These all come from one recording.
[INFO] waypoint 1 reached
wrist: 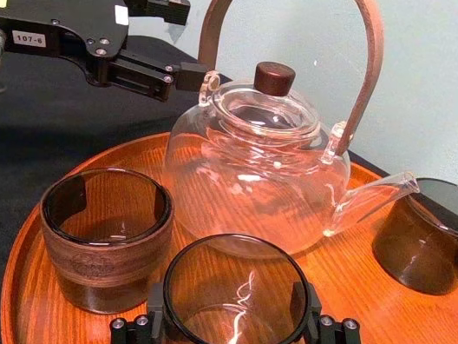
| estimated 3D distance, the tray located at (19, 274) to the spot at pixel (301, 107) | 8.3 inches |
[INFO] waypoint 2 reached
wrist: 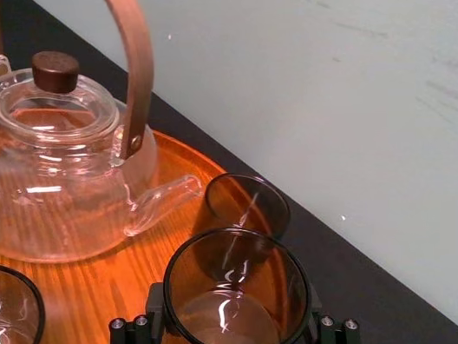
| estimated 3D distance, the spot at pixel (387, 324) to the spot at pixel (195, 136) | 11.4 inches |
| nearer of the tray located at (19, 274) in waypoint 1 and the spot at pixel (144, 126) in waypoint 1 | The tray located at (19, 274) in waypoint 1 |
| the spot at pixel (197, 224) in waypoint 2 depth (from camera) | 10.3 inches |
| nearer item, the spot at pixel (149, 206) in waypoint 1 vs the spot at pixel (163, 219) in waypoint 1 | The spot at pixel (163, 219) in waypoint 1 |
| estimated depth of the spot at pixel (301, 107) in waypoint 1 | 9.7 inches |
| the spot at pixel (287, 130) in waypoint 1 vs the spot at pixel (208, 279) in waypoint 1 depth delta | 1.6 inches |
